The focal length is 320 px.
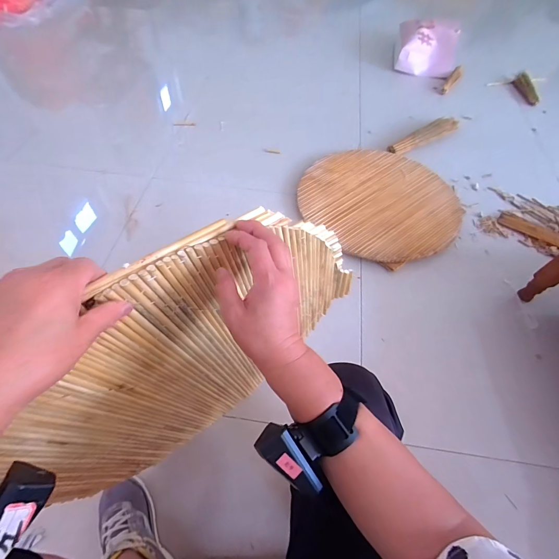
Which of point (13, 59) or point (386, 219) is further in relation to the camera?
point (13, 59)

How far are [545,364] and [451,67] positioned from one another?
60.07 inches

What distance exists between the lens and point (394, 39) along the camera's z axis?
1.75 meters

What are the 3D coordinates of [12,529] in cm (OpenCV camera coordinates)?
(-16.8, 15.7, 20.4)

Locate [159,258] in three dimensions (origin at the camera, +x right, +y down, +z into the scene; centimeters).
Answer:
(-11.4, -2.0, 30.9)

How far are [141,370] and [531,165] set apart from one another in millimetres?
1473

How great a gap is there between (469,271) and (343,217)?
430 mm

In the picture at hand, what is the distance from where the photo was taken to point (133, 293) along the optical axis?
309 millimetres

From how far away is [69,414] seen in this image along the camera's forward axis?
37.3cm

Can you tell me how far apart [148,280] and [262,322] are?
11.6 centimetres

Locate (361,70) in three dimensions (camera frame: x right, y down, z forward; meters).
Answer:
(0.408, -1.047, 1.623)

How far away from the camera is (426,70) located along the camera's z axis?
165.2 centimetres

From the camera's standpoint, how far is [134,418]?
1.583 ft

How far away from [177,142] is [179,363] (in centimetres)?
115.0

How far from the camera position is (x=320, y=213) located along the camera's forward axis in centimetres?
110.7

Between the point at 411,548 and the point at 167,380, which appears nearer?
the point at 411,548

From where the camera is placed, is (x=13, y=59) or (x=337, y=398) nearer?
(x=337, y=398)

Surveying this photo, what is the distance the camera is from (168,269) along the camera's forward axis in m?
0.32

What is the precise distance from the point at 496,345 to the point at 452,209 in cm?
45.4

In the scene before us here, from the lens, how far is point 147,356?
0.39m

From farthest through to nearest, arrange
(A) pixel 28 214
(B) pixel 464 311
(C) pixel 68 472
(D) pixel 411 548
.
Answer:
(A) pixel 28 214
(B) pixel 464 311
(C) pixel 68 472
(D) pixel 411 548

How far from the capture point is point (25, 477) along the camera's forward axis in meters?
0.21

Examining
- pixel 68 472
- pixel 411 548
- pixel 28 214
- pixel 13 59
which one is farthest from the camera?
pixel 28 214
